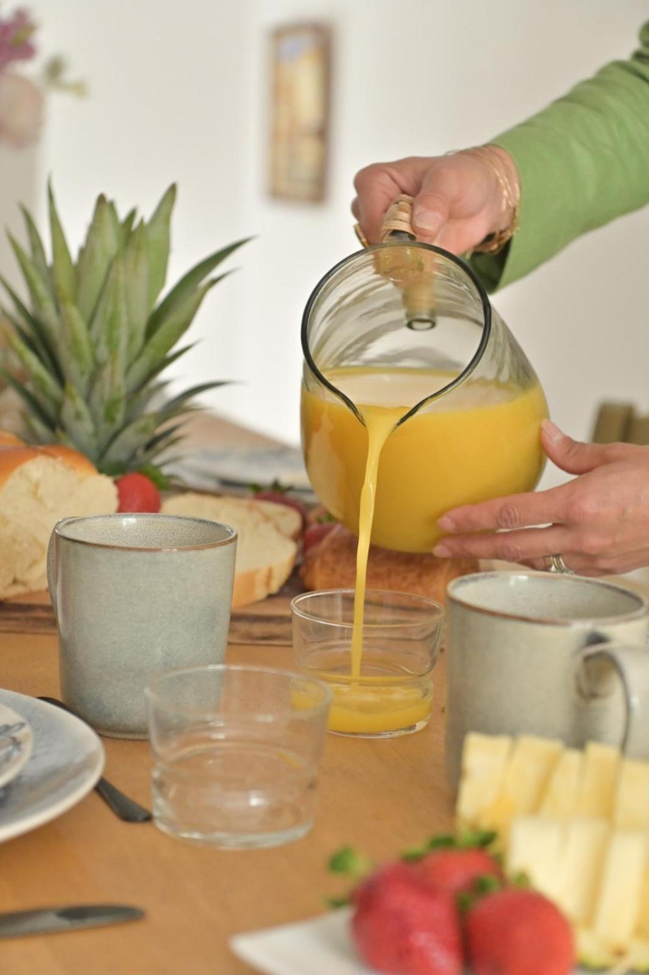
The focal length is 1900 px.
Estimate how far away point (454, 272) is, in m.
0.976
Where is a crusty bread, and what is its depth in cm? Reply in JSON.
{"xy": [379, 568], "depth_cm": 106.7}
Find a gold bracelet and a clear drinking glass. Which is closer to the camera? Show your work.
Gold bracelet: at (507, 199), depth ≈ 120.8 cm
Clear drinking glass: at (236, 754), depth ≈ 79.6 cm
Comparison: 79.6 < 120.8
Closer to the camera: clear drinking glass
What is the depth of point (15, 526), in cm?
108.8
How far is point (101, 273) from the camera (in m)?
1.262
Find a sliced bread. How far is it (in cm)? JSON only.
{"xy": [250, 542], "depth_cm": 112.3}
